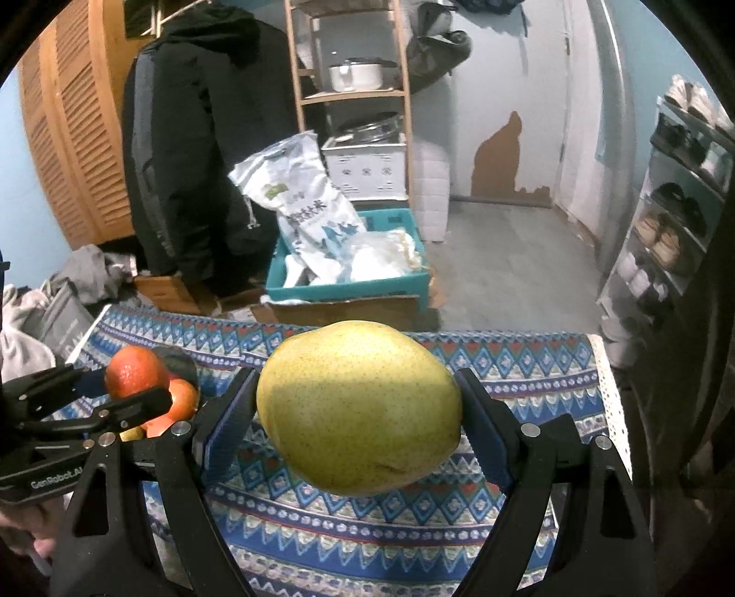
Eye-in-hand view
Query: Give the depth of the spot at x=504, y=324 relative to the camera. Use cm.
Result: The image puts the spot at x=504, y=324 at a depth of 87.6 cm.
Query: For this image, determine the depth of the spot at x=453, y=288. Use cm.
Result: From the viewpoint of this photo, the spot at x=453, y=288 is 102.7 cm away.
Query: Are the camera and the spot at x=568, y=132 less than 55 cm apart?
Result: no
